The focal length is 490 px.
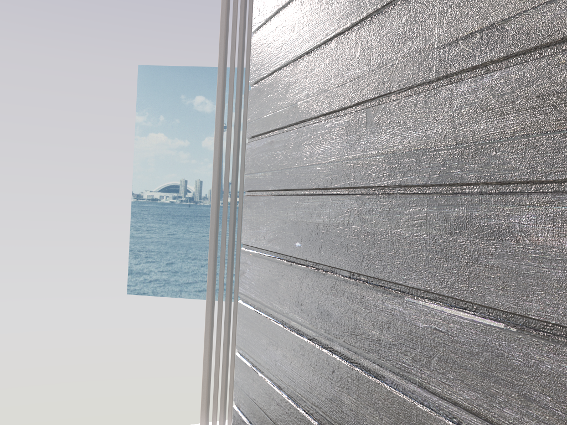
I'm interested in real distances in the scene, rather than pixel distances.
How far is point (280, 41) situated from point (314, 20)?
0.49 ft

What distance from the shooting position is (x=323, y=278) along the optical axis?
0.80 m

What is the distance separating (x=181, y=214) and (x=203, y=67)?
9.44 m

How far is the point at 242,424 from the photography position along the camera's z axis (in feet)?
3.65

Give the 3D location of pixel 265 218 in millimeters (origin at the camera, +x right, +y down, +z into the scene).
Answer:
(-38, 12, 1042)

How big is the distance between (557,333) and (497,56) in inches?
10.9

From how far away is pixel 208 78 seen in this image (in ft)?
101

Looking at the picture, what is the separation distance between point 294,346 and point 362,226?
30cm

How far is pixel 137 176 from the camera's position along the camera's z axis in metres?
31.4

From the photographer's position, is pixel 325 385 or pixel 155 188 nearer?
pixel 325 385

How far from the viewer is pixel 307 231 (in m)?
0.86

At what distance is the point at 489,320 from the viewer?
0.49 metres

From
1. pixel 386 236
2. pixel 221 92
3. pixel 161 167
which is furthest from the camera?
pixel 161 167

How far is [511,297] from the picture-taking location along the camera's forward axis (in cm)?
47

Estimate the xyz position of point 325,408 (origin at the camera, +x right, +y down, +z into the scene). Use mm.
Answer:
(67, 312, 782)

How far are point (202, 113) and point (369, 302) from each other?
103 ft

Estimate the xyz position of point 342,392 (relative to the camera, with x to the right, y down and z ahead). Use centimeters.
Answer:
(9, 27, 74)

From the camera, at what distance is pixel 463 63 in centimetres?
54

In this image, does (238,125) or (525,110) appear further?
(238,125)

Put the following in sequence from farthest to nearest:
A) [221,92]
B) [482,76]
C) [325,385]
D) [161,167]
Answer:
[161,167] > [221,92] > [325,385] > [482,76]

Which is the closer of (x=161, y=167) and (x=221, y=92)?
(x=221, y=92)

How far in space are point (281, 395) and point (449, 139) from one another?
0.60 metres

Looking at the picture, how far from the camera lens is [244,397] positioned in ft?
3.64
